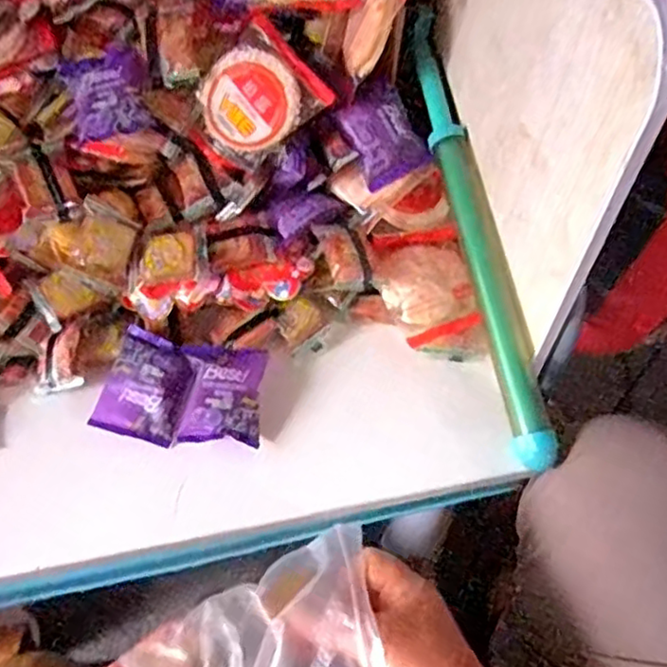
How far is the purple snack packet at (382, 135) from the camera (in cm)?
56.0
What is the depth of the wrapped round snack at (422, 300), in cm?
56.1
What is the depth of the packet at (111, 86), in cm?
52.1
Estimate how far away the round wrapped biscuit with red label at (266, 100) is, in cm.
53.6
